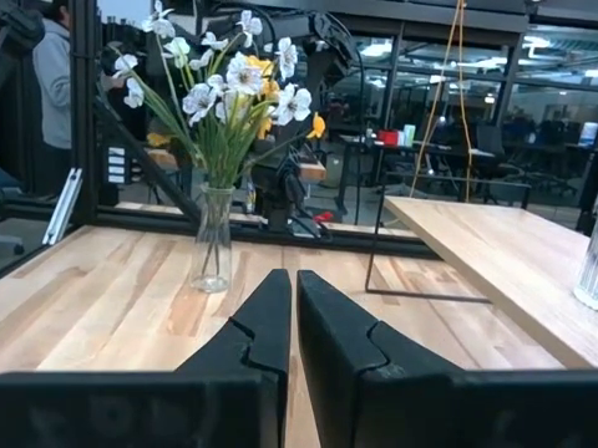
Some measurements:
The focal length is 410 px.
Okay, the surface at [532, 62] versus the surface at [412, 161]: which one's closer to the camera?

the surface at [412, 161]

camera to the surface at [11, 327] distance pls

approximately 403 millimeters

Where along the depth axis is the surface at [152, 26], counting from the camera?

approximately 457 millimeters

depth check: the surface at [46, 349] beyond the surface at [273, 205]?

nope

